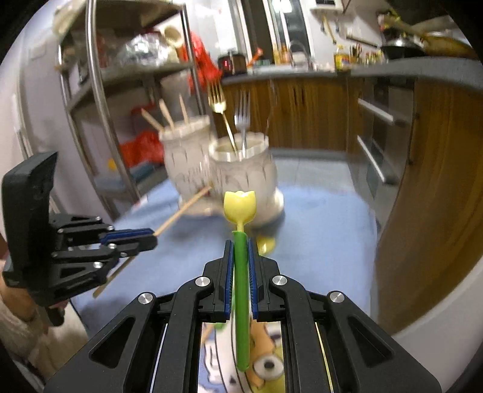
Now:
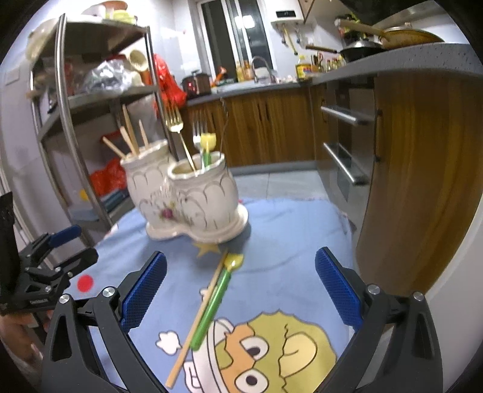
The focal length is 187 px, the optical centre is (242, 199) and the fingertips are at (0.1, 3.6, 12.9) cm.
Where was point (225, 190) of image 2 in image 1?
[267, 176]
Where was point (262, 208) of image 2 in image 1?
[296, 196]
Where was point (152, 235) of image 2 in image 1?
[184, 211]
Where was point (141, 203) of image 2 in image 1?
[177, 179]
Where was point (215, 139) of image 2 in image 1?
[249, 119]
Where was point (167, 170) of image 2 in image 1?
[209, 148]
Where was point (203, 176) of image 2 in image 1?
[247, 160]
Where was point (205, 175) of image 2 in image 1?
[250, 159]
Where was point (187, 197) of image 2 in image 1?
[228, 178]
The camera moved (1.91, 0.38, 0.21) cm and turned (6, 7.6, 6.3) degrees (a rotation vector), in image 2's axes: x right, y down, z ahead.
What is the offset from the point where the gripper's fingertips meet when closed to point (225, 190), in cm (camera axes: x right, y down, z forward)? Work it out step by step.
Same point in image 1: (267, 176)
Lens distortion: small
Corrected for the turn = (267, 176) rotated by (-6, -7.6, -6.3) degrees = (240, 195)
Parallax in x = 240 − 225 = 15 px
Pixels from centre = 240 − 242 = -2 px
Depth = (focal length × move right − pixels from centre × move ahead) / parallax = (187 × 1.91 − (-2) × 0.21) / 15 = (357.17 − (-0.42)) / 15 = 357.59 / 15 = 23.8 cm
Right of the camera = (x − centre x) × depth / focal length = (225 − 242) × 23.8 / 187 = -2.2 cm
Down from the camera = (y − centre y) × depth / focal length = (190 − 199) × 23.8 / 187 = -1.1 cm
Offset = (right, down, depth) − fingertips = (-2.2, -1.1, 23.8) − (0.1, 3.6, 12.9) = (-2.3, -4.7, 10.9) cm
Between the fingers? no
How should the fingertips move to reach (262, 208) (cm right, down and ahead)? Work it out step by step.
Same point in image 1: (296, 196)
Lens distortion: small
Corrected for the turn = (296, 196) rotated by (-6, -7.6, -6.3) degrees = (271, 211)
Parallax in x = 271 − 262 = 9 px, too small to triangulate
Depth ≈ 31.6 cm
Right of the camera = (x − centre x) × depth / focal length = (262 − 242) × 31.6 / 187 = 3.4 cm
Down from the camera = (y − centre y) × depth / focal length = (208 − 199) × 31.6 / 187 = 1.5 cm
Offset = (right, down, depth) − fingertips = (3.4, 1.5, 31.6) − (0.1, 3.6, 12.9) = (3.3, -2.1, 18.7) cm
Between the fingers? no
